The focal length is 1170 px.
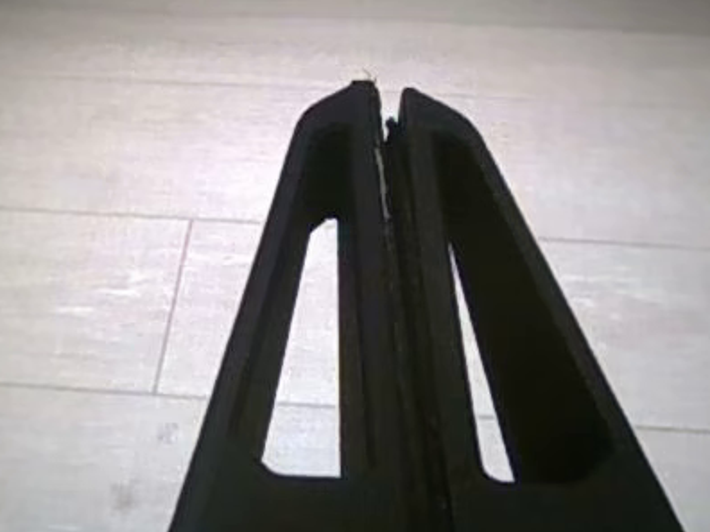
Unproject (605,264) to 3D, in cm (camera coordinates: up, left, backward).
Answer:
(0.4, -21.4, -102.3)

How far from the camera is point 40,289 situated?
98.1 centimetres

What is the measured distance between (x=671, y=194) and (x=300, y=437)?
44.0cm

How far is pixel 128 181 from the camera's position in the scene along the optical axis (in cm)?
107.2

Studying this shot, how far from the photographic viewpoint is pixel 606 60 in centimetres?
121.8

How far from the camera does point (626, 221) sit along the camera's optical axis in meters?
1.058

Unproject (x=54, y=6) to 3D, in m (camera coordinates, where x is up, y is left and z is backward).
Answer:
(0.288, 0.332, -1.256)

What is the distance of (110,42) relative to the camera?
121.3 centimetres

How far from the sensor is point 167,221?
1038 millimetres

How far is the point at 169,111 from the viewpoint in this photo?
44.81 inches

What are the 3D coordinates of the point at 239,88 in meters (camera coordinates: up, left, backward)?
(0.181, 0.117, -1.168)

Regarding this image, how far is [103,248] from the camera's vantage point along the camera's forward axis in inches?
39.97

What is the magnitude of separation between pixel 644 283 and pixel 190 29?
0.547 meters

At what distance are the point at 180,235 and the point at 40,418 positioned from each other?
8.50 inches

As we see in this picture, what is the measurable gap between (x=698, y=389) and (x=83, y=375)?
1.578ft

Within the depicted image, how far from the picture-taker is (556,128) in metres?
1.140
